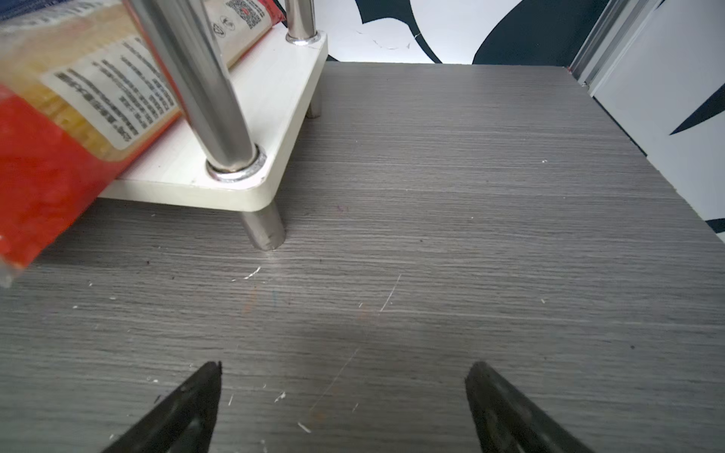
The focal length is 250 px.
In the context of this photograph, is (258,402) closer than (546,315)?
Yes

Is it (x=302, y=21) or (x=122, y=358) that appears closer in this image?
(x=122, y=358)

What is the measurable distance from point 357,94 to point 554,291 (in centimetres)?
26.8

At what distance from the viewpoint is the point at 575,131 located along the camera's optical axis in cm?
26.1

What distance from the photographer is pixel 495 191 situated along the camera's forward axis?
21.2 cm

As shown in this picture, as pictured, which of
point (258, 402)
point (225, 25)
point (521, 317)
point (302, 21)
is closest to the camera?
point (258, 402)

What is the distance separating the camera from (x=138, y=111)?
0.13m

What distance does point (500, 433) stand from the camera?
3.12 inches

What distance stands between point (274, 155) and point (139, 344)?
128 mm

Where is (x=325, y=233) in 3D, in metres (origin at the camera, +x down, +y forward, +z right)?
(0.003, 0.189, -0.016)

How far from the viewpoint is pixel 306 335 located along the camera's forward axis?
0.485ft

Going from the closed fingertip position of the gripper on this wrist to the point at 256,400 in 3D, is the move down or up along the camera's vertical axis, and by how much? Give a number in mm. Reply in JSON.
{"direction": "down", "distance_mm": 32}

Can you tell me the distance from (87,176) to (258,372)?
118mm

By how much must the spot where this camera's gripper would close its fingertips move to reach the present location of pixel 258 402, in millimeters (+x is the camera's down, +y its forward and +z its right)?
(33, 35, -44)

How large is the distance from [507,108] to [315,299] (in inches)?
11.51

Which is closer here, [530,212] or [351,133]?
[530,212]

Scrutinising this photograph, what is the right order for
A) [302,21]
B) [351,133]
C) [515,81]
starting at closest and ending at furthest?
[302,21] → [351,133] → [515,81]

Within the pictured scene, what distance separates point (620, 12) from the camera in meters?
0.31

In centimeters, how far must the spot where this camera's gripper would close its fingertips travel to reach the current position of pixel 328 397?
4.8

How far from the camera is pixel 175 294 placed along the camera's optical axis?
16.3 centimetres

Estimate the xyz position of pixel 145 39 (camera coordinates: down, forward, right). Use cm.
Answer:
(-5.9, 8.5, -6.7)

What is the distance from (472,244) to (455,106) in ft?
0.59

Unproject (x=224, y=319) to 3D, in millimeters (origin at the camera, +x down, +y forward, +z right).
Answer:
(51, 154, -74)

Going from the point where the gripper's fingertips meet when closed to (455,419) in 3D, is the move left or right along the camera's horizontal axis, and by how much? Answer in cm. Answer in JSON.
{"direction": "right", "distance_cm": 5.4}

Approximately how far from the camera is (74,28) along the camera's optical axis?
11.8cm

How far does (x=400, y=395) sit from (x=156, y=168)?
168 millimetres

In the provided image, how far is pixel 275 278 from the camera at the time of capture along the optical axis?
168 mm
